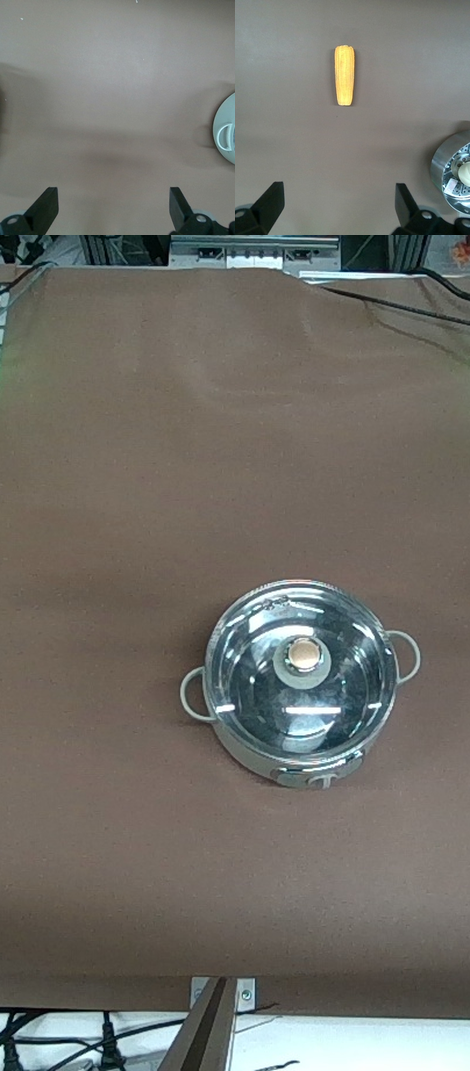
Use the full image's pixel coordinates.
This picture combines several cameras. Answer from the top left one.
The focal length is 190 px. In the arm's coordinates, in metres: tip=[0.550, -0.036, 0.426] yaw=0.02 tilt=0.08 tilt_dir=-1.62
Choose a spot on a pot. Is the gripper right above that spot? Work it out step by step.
Pot: pixel (225, 122)
Going straight down, the gripper lands at: (123, 116)
Gap right in the image ≈ 0.273 m
Gap up in the image ≈ -0.006 m
Image right, in the arm's axes = (cos(yaw), sin(yaw)) = (cos(0.02), sin(0.02)) = (1.000, 0.020)
Image up, in the arm's axes = (-sin(yaw), cos(yaw)) = (-0.020, 1.000)
Move = gap right × image right + gap up × image up = 0.273 × (1.000, 0.020) + (-0.006) × (-0.020, 1.000) = (0.273, -0.001) m
Goal = tip + move = (0.550, -0.036) + (0.273, -0.001) = (0.823, -0.037) m
Distance to move = √(0.273² + (-0.001)²) = 0.273 m
Lined up (within 0.02 m)? 0.273 ≥ 0.02, so no
